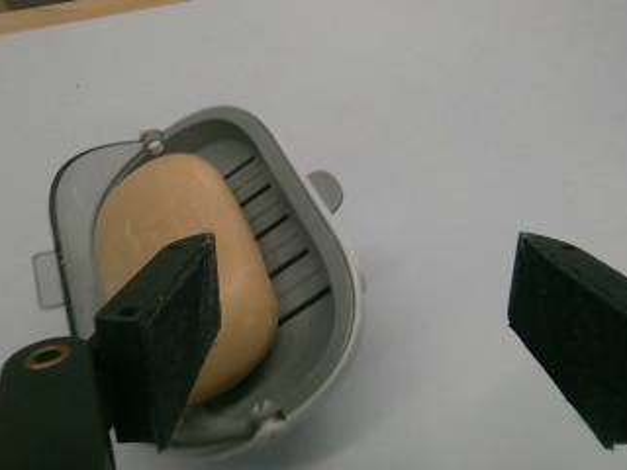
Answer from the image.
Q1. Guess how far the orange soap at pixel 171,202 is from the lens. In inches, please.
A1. 6.0 in

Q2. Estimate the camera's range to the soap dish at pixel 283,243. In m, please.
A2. 0.158 m

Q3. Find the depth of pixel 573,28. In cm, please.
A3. 34.3 cm

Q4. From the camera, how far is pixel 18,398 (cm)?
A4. 5.6 cm

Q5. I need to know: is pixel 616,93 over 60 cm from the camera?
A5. no

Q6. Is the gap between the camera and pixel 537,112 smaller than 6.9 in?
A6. no

